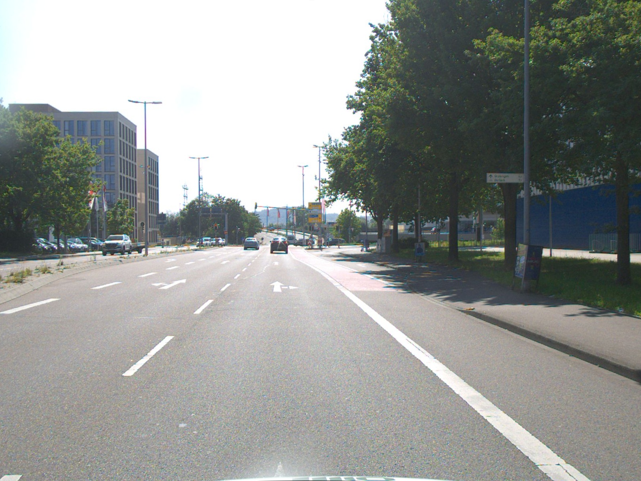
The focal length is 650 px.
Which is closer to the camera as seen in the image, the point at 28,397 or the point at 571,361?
the point at 28,397

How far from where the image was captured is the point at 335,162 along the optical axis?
5803 cm

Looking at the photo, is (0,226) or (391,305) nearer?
(391,305)

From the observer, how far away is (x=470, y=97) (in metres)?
24.0

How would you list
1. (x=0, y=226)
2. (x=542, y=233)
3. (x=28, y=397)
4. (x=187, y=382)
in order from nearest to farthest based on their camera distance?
1. (x=28, y=397)
2. (x=187, y=382)
3. (x=0, y=226)
4. (x=542, y=233)

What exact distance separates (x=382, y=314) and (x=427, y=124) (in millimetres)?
14835

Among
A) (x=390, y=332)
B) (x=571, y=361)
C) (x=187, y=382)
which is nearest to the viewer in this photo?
(x=187, y=382)

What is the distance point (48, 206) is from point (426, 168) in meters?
33.4

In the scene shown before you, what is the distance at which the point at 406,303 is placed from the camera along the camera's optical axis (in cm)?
1595

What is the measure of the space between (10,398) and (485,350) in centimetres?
601

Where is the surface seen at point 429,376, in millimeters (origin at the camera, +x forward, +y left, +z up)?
(7231, -1216, -1446)

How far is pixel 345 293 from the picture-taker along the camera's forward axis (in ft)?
61.5

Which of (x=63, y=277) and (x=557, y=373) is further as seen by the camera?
(x=63, y=277)

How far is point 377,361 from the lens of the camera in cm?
817

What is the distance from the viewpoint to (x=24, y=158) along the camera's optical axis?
47405 millimetres

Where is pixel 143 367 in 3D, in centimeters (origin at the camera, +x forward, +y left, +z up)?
(761, 209, -143)

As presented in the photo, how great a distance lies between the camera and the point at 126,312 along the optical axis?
1300cm

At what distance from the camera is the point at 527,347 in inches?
368

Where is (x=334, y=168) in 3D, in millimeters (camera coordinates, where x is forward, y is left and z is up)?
(59420, -1296, 6280)

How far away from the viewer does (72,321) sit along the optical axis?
1149 cm

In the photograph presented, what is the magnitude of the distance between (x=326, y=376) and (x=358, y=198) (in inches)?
2245

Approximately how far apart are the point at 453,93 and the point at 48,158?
114ft

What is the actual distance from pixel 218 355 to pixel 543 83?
13.8m
